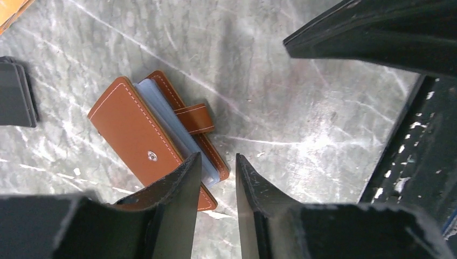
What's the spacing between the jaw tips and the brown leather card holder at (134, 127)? 6.0 cm
